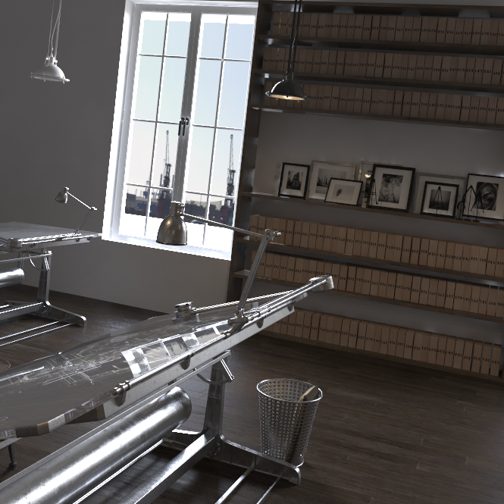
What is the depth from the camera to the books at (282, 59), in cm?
615.1
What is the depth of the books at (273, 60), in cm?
617.7
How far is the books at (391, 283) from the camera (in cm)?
582.4
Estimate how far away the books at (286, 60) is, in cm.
612.9
